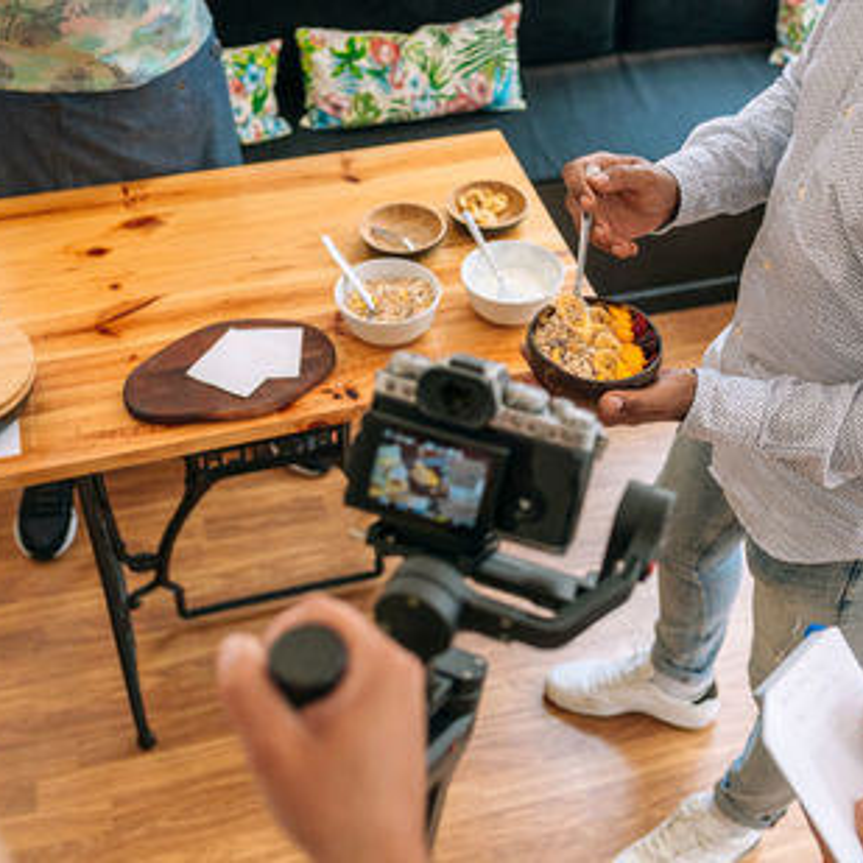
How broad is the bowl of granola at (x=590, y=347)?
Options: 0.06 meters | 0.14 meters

0.14 meters

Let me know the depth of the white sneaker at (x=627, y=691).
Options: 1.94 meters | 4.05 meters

1.94 meters

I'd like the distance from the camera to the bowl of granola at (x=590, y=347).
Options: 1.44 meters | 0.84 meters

1.44 meters

